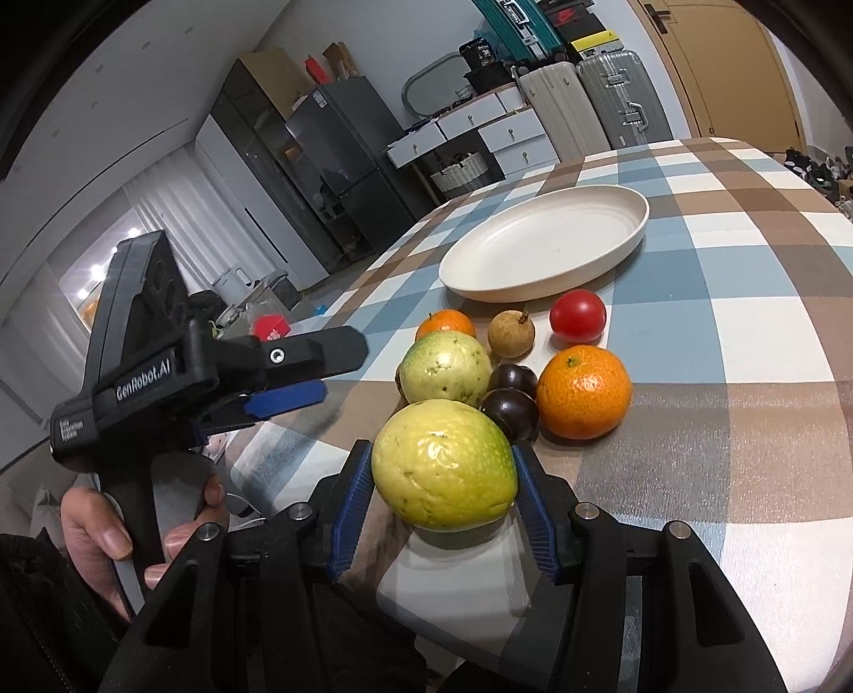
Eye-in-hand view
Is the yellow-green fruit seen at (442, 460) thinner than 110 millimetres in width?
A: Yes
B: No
A: Yes
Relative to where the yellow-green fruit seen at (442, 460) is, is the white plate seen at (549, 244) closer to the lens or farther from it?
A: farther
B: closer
A: farther
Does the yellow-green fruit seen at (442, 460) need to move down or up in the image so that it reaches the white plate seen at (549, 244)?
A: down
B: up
B: up
